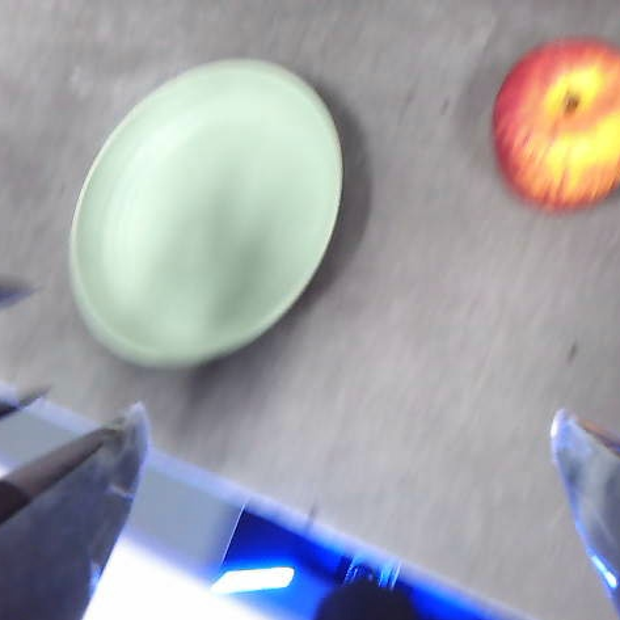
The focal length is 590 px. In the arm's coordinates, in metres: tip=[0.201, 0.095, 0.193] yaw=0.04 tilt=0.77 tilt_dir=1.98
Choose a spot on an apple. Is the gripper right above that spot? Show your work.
Apple: pixel (570, 101)
Spot straight below the gripper: (472, 479)
Error right in the picture ≈ 0.063 m
Error up in the picture ≈ 0.162 m
Picture right, in the arm's axes = (cos(yaw), sin(yaw)) = (cos(0.04), sin(0.04)) = (0.999, 0.040)
Picture up, in the arm's axes = (-sin(yaw), cos(yaw)) = (-0.040, 0.999)
Move = error right * picture right + error up * picture up = 0.063 * (0.999, 0.040) + 0.162 * (-0.040, 0.999) = (0.056, 0.164) m
Goal = tip + move = (0.201, 0.095) + (0.056, 0.164) = (0.257, 0.259) m
Length of the move = sqrt(0.056^2 + 0.164^2) = 0.173 m
Lined up (within 0.02 m)? 0.173 >= 0.02, so no
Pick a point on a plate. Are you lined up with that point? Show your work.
Plate: pixel (209, 202)
Spot straight below the gripper: (472, 479)
Error right in the picture ≈ -0.170 m
Error up in the picture ≈ 0.186 m
Picture right, in the arm's axes = (cos(yaw), sin(yaw)) = (cos(0.04), sin(0.04)) = (0.999, 0.040)
Picture up, in the arm's axes = (-sin(yaw), cos(yaw)) = (-0.040, 0.999)
Move = error right * picture right + error up * picture up = -0.170 * (0.999, 0.040) + 0.186 * (-0.040, 0.999) = (-0.177, 0.179) m
Goal = tip + move = (0.201, 0.095) + (-0.177, 0.179) = (0.024, 0.274) m
Length of the move = sqrt((-0.177)^2 + 0.179^2) = 0.252 m
Lined up (within 0.02 m)? 0.252 >= 0.02, so no
